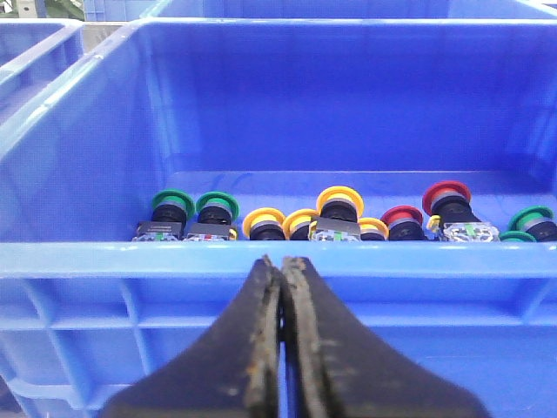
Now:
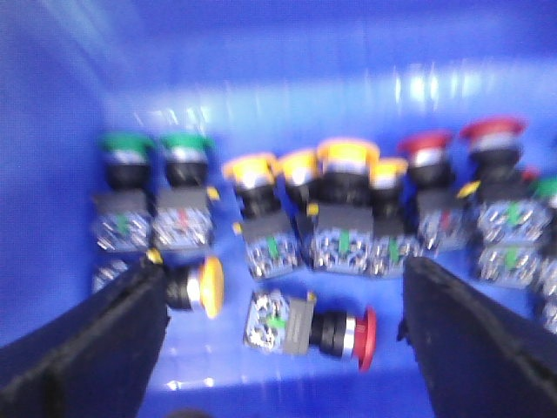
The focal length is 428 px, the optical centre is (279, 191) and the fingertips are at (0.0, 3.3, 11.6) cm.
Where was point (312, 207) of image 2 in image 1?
[312, 223]
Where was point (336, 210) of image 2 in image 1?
[331, 221]
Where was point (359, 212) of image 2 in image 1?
[350, 223]
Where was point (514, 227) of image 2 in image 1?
[473, 236]
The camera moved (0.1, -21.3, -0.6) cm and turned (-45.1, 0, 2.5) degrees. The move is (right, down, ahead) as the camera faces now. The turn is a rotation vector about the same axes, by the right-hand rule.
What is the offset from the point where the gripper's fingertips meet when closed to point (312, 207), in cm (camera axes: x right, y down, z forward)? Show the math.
In image 1: (312, 223)
Lens distortion: small
Corrected for the turn = (312, 223) rotated by (45.1, 0, -2.5) degrees = (315, -181)
Shift in y = -181 - 207 = -388 px
Pixels from centre = -181 - 191 = -372 px
Depth = (focal length · move down - pixels from centre · move ahead) / shift = (428 · (-21.3) - (-372) · (-0.6)) / (-388) = (-9116.4 - 223.2) / (-388) = -9339.6 / (-388) = 24.1 cm
Right of the camera = (x - centre x) · depth / focal length = (312 - 279) · 24.1 / 428 = 1.9 cm
Down from the camera = (y - centre y) · depth / focal length = (207 - 191) · 24.1 / 428 = 0.9 cm
From the fingertips = (right, down, depth) - fingertips = (1.9, 0.9, 24.1) - (0.0, 3.3, 11.6) = (1.9, -2.4, 12.5) cm
Between the fingers? no
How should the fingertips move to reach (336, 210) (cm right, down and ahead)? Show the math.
In image 1: (331, 221)
Lens distortion: small
Corrected for the turn = (331, 221) rotated by (45.1, 0, -2.5) degrees = (340, -186)
Shift in y = -186 - 210 = -396 px
Pixels from centre = -186 - 191 = -377 px
Depth = (focal length · move down - pixels from centre · move ahead) / shift = (428 · (-21.3) - (-377) · (-0.6)) / (-396) = (-9116.4 - 226.2) / (-396) = -9342.6 / (-396) = 23.6 cm
Right of the camera = (x - centre x) · depth / focal length = (336 - 279) · 23.6 / 428 = 3.1 cm
Down from the camera = (y - centre y) · depth / focal length = (210 - 191) · 23.6 / 428 = 1.0 cm
From the fingertips = (right, down, depth) - fingertips = (3.1, 1.0, 23.6) - (0.0, 3.3, 11.6) = (3.1, -2.3, 12.0) cm
Between the fingers? no
